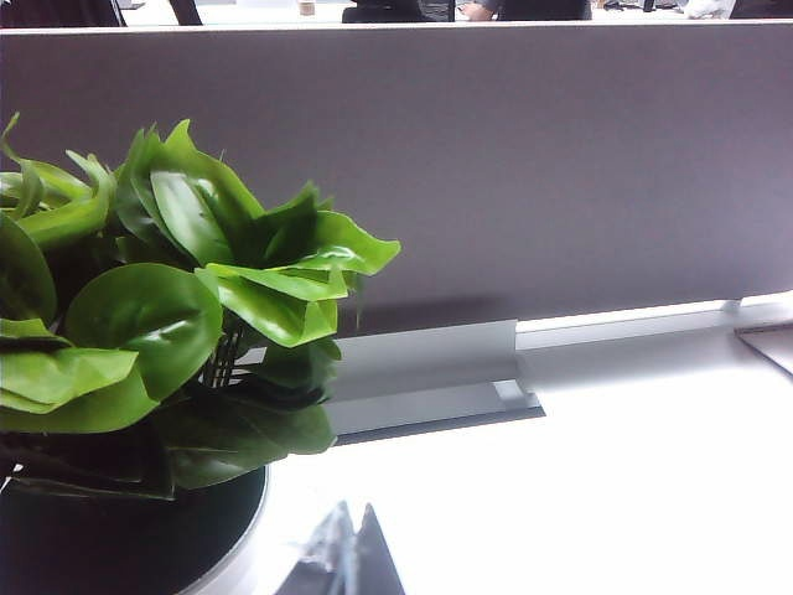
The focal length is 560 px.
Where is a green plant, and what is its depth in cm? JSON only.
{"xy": [146, 272], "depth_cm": 20.3}
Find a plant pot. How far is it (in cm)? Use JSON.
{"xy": [65, 546], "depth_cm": 31.1}
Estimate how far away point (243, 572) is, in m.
0.311
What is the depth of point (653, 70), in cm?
53.2
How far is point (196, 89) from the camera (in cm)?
47.2
